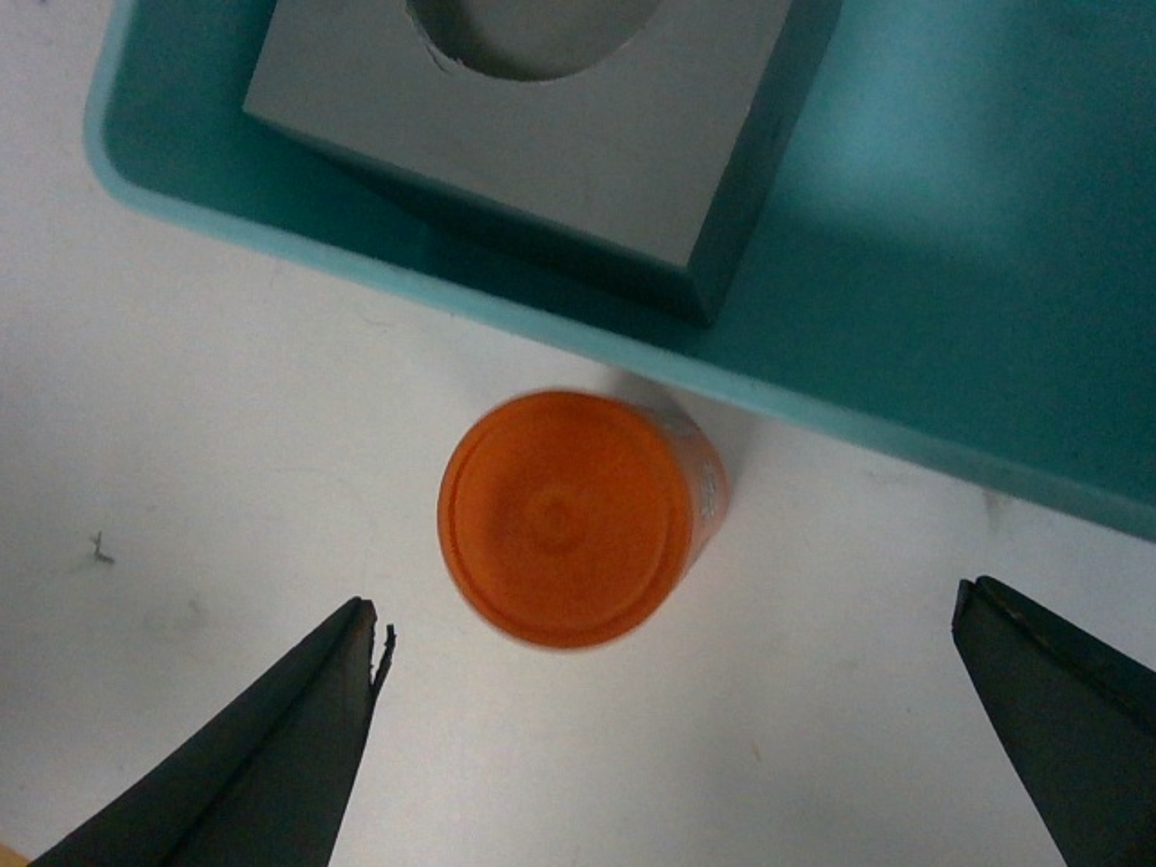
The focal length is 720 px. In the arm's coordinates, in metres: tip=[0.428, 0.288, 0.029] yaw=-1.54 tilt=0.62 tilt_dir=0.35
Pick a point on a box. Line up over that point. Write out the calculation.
Box: pixel (596, 136)
Spot straight below the gripper: (650, 587)
Offset right in the image ≈ -0.009 m
Offset up in the image ≈ 0.074 m
Image right, in the arm's axes = (cos(yaw), sin(yaw)) = (cos(-1.54), sin(-1.54)) = (0.031, -1.000)
Image up, in the arm's axes = (-sin(yaw), cos(yaw)) = (1.000, 0.031)
Move = offset right * image right + offset up * image up = -0.009 * (0.031, -1.000) + 0.074 * (1.000, 0.031) = (0.074, 0.011) m
New position = tip + move = (0.428, 0.288) + (0.074, 0.011) = (0.502, 0.299) m
Distance to move = sqrt(0.074^2 + 0.011^2) = 0.075 m
Lined up before the move (within 0.02 m)? 0.075 >= 0.02, so no
